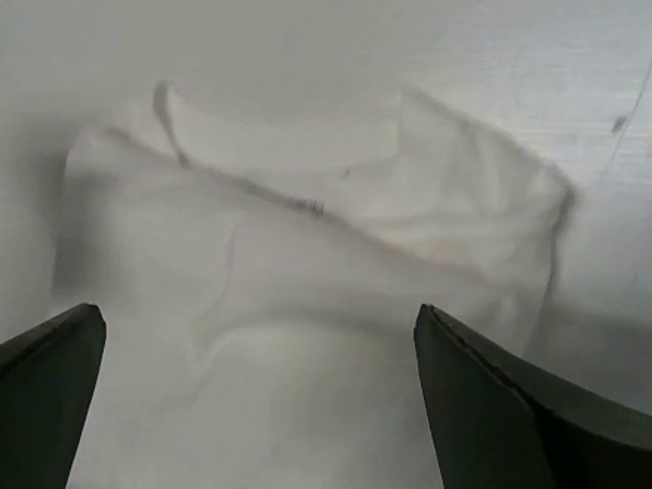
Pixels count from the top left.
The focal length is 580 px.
Question: Which sits in front relative to the camera, pixel (374, 448) or pixel (580, 431)?
Answer: pixel (580, 431)

Question: Which sits in front relative to the camera, pixel (123, 116) or pixel (323, 357)?
Answer: pixel (323, 357)

Question: Depth estimate for pixel (214, 68), please. Give it in m. Just the number.
Answer: 0.316

Question: What's the spatial distance between pixel (123, 116) and pixel (374, 448) (m)? Just the number.
Answer: 0.245

Question: What's the depth of pixel (314, 421) in this frame (m)? Just the number.
Answer: 0.298

Question: What distance is pixel (263, 313) from the camera at (m)? Just the number.
Answer: 0.310

Question: Estimate how far pixel (580, 431) lies from pixel (263, 313) in the physical scene. Give it in m. Just the number.
Answer: 0.246

Question: What's the straight distance from pixel (314, 421) over to pixel (214, 68) (m)? Just the number.
Answer: 0.196

